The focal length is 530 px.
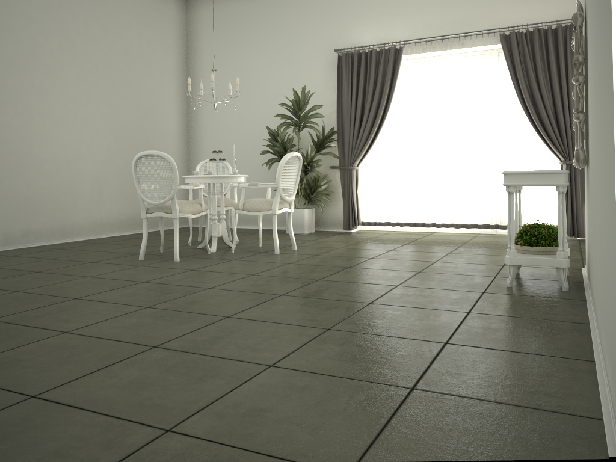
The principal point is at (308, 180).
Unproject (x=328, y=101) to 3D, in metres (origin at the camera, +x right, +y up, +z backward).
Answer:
(0.31, 1.19, -7.98)

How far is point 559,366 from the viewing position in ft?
6.93

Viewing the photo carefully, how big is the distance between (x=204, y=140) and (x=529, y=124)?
16.7ft

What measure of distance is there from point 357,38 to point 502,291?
16.8 ft

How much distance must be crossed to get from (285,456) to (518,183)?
8.99ft

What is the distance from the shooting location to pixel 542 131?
21.0 feet

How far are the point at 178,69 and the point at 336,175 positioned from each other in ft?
10.9

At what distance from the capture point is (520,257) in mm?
3644

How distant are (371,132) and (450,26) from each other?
177cm

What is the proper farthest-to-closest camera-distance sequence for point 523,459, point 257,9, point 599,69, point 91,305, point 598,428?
point 257,9, point 91,305, point 599,69, point 598,428, point 523,459

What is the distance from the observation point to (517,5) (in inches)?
268

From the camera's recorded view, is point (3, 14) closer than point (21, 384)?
No

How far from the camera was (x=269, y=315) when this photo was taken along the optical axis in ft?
9.78

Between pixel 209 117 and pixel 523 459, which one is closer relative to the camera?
pixel 523 459

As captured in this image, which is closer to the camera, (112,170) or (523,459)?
(523,459)

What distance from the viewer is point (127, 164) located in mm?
7888

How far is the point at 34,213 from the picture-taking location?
651cm

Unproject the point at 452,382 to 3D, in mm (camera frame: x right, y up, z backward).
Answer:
(536, -746, -1966)

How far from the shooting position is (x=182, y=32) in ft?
29.7

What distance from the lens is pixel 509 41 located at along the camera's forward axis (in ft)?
22.0

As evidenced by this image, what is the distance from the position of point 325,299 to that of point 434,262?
1780mm

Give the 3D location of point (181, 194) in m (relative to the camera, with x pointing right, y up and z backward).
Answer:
(-2.13, -0.22, -8.99)

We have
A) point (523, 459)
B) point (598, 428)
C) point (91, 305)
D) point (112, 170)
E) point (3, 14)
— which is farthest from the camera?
point (112, 170)
